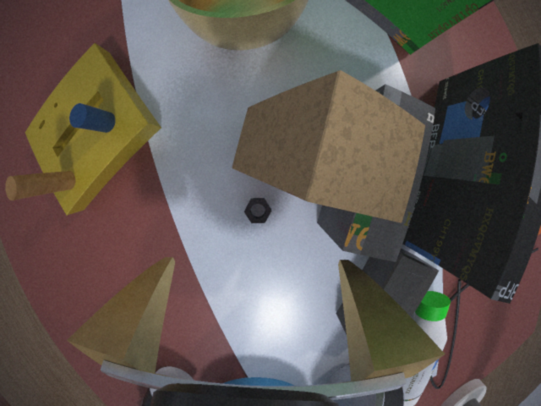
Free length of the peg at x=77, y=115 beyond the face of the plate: 3 cm
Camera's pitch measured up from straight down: 9°
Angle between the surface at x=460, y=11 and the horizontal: 90°
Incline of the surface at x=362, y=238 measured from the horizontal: 0°
